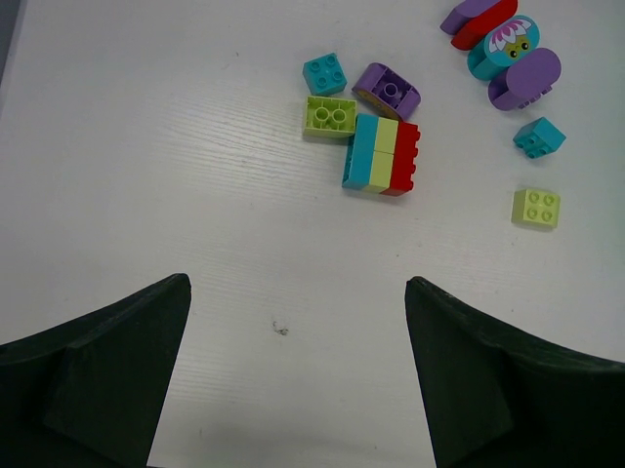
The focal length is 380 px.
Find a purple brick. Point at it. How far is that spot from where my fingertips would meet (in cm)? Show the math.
Where the fingertips would meet: at (294, 283), depth ≈ 14.9 cm
Purple brick: at (381, 87), depth ≈ 36.4 cm
Ahead = object depth - fingertip depth = 36.4 - 14.9 = 21.5 cm
Right of the fingertips ≈ 7.5 cm
Down from the fingertips ≈ -16.3 cm
Distance = sqrt(ahead^2 + right^2 + down^2) = sqrt(21.5^2 + 7.5^2 + (-16.3)^2) = 28.0 cm
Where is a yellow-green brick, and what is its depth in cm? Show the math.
Pixel: (534, 207)
Edge pixels: (512, 204), (559, 210)
Size in pixels = sqrt((559 - 512)^2 + (210 - 204)^2) = 47 px
Actual size ≈ 4.4 cm
Depth = focal length * actual size / size in pixels = 380 * 4.4 / 47 = 35.6 cm
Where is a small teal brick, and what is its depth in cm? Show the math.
Pixel: (324, 77)
Edge pixels: (306, 83), (341, 70)
Size in pixels = sqrt((341 - 306)^2 + (83 - 70)^2) = 37 px
Actual size ≈ 3.4 cm
Depth = focal length * actual size / size in pixels = 380 * 3.4 / 37 = 34.9 cm
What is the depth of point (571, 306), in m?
0.391
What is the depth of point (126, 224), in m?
0.346
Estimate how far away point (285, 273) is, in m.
0.360
